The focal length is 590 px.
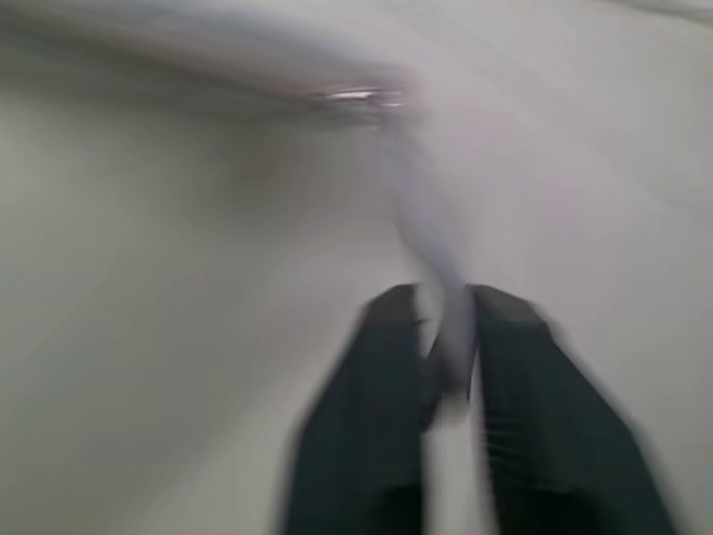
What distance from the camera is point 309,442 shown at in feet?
0.220

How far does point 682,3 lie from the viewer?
0.319m

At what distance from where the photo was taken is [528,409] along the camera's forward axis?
0.219 ft

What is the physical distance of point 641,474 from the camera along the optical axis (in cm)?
6.2

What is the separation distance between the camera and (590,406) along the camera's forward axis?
2.66 inches

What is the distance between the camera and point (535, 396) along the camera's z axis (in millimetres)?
68

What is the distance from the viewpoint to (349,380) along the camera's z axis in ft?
0.236
